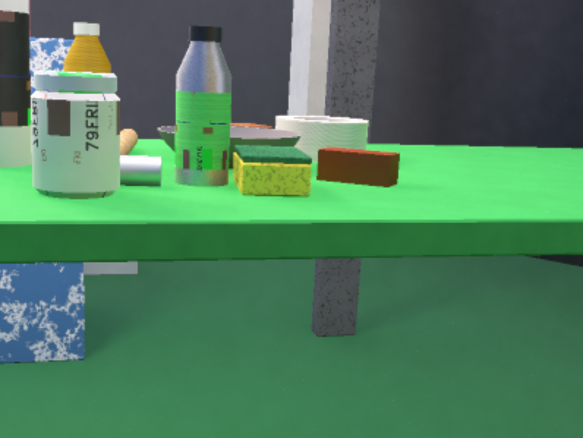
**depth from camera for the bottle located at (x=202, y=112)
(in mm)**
747 mm.

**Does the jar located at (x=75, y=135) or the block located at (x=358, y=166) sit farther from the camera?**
The block.

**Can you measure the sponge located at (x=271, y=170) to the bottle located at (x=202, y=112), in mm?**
88 mm.

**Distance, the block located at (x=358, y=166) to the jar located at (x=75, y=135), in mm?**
294 mm.

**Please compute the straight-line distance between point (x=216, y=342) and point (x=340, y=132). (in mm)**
1346 mm.

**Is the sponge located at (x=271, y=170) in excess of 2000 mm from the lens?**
Nope.

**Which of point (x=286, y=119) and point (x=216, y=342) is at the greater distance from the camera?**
Point (x=216, y=342).

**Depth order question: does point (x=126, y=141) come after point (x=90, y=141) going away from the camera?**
Yep.

